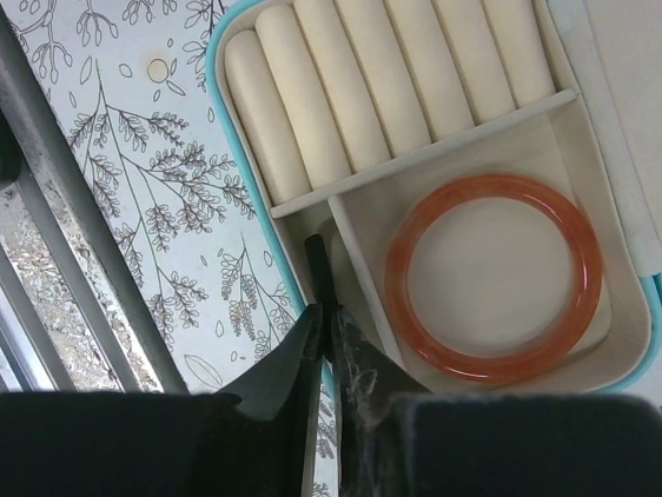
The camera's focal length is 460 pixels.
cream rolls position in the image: 362,74
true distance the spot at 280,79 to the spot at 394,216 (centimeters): 6
